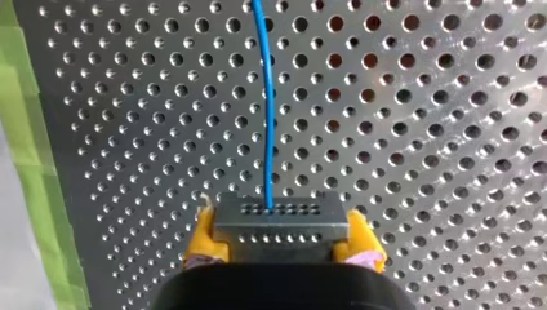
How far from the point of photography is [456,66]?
214 millimetres

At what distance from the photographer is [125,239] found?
33.2cm

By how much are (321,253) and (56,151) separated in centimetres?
26.2

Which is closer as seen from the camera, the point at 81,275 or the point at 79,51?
the point at 79,51

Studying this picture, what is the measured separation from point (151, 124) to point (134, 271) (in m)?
0.146

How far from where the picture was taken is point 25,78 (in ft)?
0.925

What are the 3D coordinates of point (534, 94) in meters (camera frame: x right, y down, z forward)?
(0.141, -0.038, 0.211)

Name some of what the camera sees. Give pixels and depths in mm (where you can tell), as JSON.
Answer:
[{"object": "green tape", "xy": [25, 129], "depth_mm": 303}, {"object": "connector", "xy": [280, 224], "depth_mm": 123}, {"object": "blue cable", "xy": [268, 116]}]

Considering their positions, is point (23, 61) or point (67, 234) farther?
point (67, 234)

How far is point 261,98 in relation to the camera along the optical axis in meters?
0.247

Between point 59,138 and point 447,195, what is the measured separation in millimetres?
281

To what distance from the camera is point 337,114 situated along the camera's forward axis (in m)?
0.241

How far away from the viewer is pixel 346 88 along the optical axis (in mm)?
232

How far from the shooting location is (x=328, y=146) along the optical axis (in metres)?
0.251

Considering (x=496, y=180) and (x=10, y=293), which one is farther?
(x=10, y=293)

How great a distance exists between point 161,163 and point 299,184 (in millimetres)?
103

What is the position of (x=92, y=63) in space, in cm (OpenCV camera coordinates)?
(-12.4, -6.9, 26.4)

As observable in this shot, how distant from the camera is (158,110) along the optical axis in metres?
0.268
